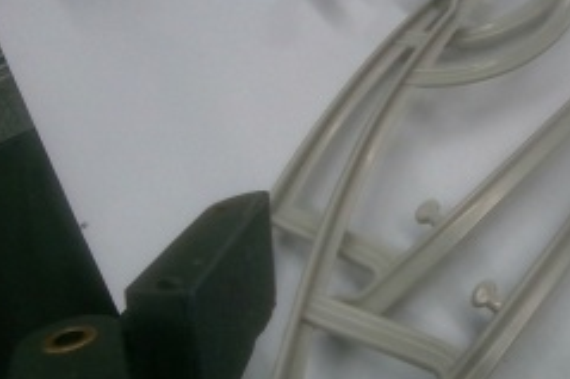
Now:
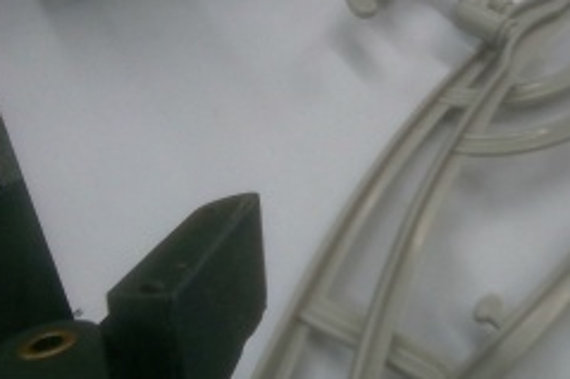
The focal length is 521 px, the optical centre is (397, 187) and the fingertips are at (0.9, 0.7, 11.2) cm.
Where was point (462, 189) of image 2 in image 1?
[410, 114]
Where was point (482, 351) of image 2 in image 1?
[420, 245]
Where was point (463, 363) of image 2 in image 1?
[404, 254]
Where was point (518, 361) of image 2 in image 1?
[449, 250]
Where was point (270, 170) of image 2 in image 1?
[247, 105]
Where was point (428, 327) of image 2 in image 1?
[376, 226]
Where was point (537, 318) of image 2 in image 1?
[468, 218]
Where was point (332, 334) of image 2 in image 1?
[297, 233]
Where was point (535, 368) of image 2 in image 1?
[464, 257]
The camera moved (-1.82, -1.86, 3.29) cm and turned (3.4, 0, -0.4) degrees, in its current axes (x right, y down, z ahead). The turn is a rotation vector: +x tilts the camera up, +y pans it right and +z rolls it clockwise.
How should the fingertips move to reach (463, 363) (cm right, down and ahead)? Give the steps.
Same point in image 1: (404, 254)
Lens distortion: small
With the camera's turn undone = (404, 254) rotated by (-3.4, 0, 0.4) degrees = (403, 286)
Parallax in y = 286 - 363 = -77 px
Pixels from centre = 286 - 187 = 99 px
Depth = (focal length * move down - pixels from centre * move ahead) / parallax = (521 * (-1.86) - 99 * 3.29) / (-77) = (-969.06 - 325.71) / (-77) = -1294.77 / (-77) = 16.8 cm
Right of the camera = (x - centre x) * depth / focal length = (463 - 397) * 16.8 / 521 = 2.1 cm
Down from the camera = (y - centre y) * depth / focal length = (363 - 187) * 16.8 / 521 = 5.7 cm
From the fingertips = (right, down, depth) - fingertips = (2.1, 5.7, 16.8) - (0.9, 0.7, 11.2) = (1.2, 5.0, 5.6) cm
If I closed now, would that point be between the fingertips? no
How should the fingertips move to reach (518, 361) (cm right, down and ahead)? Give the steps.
Same point in image 1: (449, 250)
Lens distortion: small
With the camera's turn undone = (449, 250) rotated by (-3.4, 0, 0.4) degrees = (449, 282)
Parallax in y = 282 - 361 = -79 px
Pixels from centre = 282 - 187 = 95 px
Depth = (focal length * move down - pixels from centre * move ahead) / parallax = (521 * (-1.86) - 95 * 3.29) / (-79) = (-969.06 - 312.55) / (-79) = -1281.61 / (-79) = 16.2 cm
Right of the camera = (x - centre x) * depth / focal length = (518 - 397) * 16.2 / 521 = 3.8 cm
Down from the camera = (y - centre y) * depth / focal length = (361 - 187) * 16.2 / 521 = 5.4 cm
From the fingertips = (right, down, depth) - fingertips = (3.8, 5.4, 16.2) - (0.9, 0.7, 11.2) = (2.9, 4.7, 5.0) cm
If I closed now, would that point be between the fingertips? no
